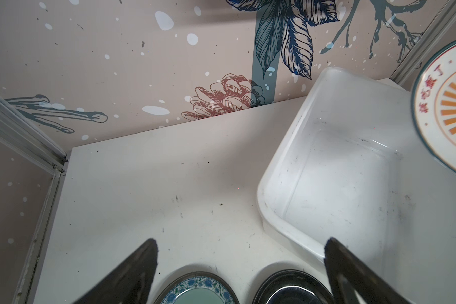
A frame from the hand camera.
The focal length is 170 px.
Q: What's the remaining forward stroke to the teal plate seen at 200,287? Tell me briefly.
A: About 97 millimeters.
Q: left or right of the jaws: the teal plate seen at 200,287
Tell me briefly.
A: Left for the teal plate seen at 200,287.
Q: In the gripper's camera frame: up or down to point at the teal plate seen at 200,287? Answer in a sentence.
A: Head down to aim at the teal plate seen at 200,287.
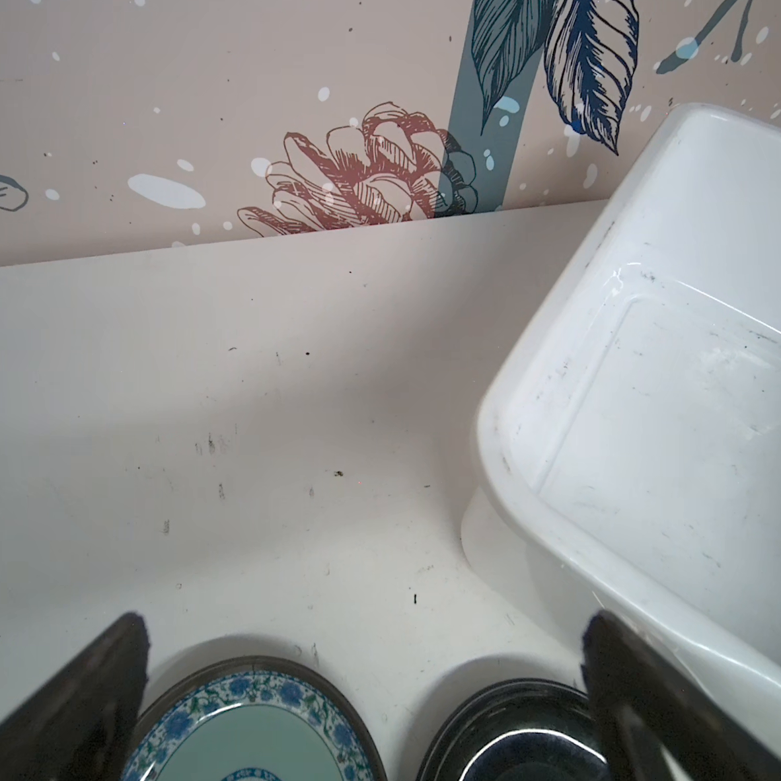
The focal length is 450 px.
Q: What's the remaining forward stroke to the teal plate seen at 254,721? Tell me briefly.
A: About 78 millimeters.
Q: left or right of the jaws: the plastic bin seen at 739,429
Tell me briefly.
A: Right for the plastic bin seen at 739,429.
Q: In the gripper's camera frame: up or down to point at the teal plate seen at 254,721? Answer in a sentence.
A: Head down to aim at the teal plate seen at 254,721.
